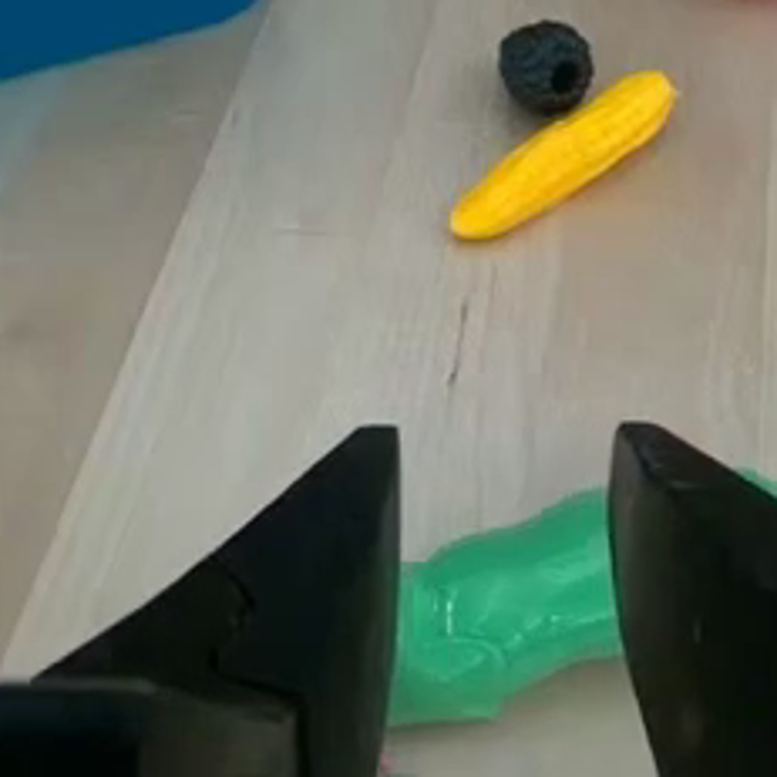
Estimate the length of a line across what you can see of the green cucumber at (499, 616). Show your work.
Actual size ≈ 2.7 cm
Endpoints: (468, 536), (527, 687)
Apparent size = √((527 - 468)² + (687 - 536)²) = 162 px
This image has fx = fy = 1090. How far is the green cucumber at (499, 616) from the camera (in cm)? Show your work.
Distance from the camera = focal length × actual size / apparent size = 1090 × 2.7 / 162 = 18.2 cm
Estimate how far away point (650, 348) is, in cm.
24.1
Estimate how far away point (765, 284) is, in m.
0.25
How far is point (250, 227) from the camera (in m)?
0.27
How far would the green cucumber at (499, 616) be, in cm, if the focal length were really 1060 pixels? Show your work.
Distance from the camera = focal length × actual size / apparent size = 1060 × 2.7 / 162 = 17.7 cm
